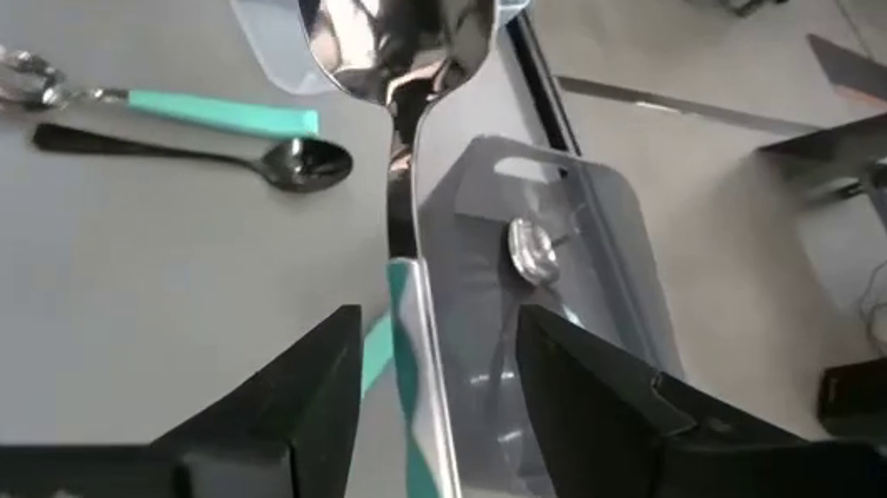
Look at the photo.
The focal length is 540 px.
pre-approach fingertip alignment for the teal-handled spoon @ (5, 77):
Left: 20.7 centimeters / up: 3.7 centimeters.
the teal-handled spoon @ (5, 77) observed depth:
26.6 centimeters.
